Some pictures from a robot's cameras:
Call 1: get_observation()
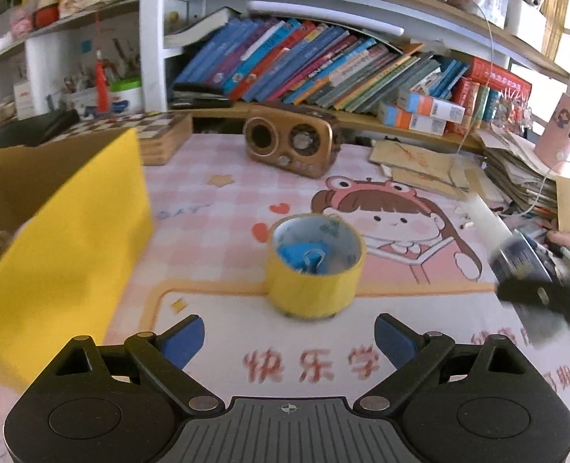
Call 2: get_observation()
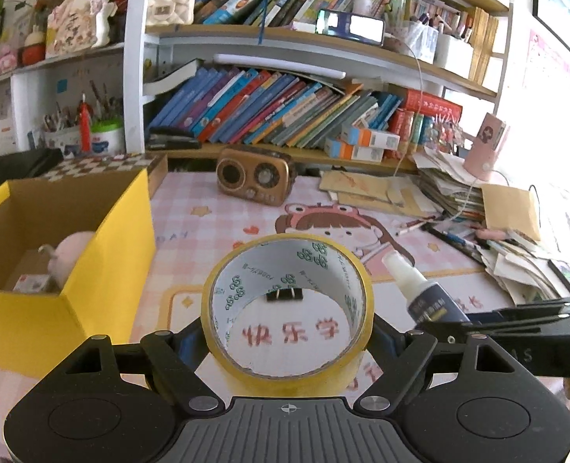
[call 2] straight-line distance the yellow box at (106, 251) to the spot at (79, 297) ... 6 cm
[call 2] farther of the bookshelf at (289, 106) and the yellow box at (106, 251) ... The bookshelf
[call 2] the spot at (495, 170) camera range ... 54 cm
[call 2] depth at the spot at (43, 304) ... 13 cm
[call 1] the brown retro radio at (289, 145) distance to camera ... 38 cm
